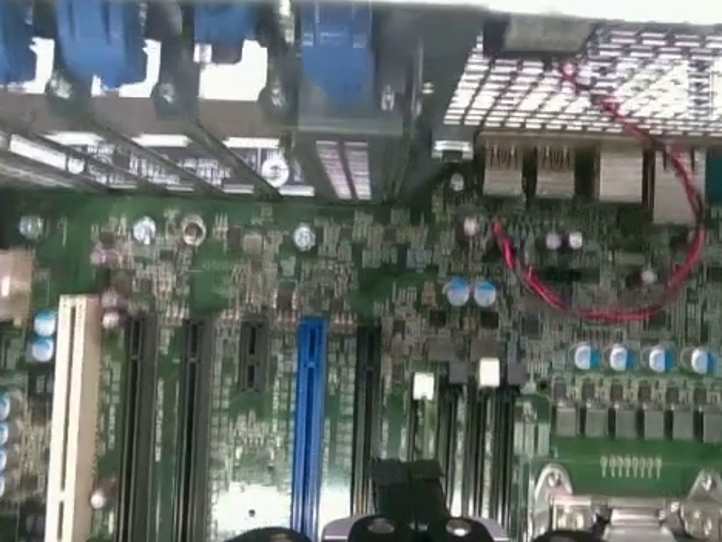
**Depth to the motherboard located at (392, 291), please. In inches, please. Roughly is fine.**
9 in

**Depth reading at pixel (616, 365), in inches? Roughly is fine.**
8 in

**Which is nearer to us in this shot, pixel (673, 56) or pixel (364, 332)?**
pixel (673, 56)

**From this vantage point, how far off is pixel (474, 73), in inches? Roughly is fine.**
5 in

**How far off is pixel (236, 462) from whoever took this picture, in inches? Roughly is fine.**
9 in

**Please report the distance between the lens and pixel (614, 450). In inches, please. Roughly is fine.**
9 in

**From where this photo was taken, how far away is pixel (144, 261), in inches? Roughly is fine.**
9 in

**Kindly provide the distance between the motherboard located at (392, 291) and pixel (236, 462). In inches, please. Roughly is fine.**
3 in

